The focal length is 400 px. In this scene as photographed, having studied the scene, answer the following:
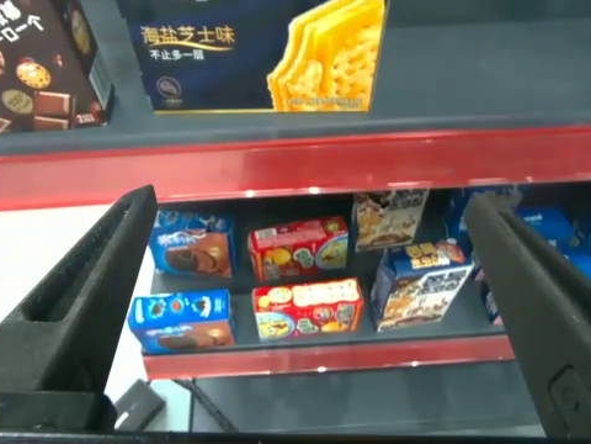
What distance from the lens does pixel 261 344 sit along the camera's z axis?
0.585m

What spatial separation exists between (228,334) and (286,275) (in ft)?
0.435

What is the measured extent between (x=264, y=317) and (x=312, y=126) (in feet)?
1.122

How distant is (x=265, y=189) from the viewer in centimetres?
28.2

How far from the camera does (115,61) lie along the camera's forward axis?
31.9 centimetres

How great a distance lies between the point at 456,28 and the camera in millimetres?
370

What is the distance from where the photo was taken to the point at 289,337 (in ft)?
1.949

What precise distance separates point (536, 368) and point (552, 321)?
1.4cm

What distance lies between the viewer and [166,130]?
271 mm

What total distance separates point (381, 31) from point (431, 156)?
0.089 metres

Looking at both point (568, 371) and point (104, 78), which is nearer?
point (568, 371)

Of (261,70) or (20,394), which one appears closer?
(20,394)

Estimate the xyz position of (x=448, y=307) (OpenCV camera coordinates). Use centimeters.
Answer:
(23.1, 13.0, 61.9)

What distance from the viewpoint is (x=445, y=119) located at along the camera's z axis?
28.2cm

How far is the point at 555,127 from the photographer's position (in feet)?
0.948

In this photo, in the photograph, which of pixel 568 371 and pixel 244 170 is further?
pixel 244 170

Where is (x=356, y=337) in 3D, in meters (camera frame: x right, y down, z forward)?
(0.089, 0.168, 0.592)

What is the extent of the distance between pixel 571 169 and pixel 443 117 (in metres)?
0.104

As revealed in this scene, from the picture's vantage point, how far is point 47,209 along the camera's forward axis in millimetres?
282

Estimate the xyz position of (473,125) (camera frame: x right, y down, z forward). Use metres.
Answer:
(0.122, -0.066, 0.284)

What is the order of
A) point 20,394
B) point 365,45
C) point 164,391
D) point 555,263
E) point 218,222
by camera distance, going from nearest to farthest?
1. point 20,394
2. point 555,263
3. point 365,45
4. point 218,222
5. point 164,391

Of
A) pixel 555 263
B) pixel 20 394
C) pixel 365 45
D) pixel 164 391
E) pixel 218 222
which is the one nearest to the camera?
pixel 20 394

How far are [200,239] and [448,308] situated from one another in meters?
0.384
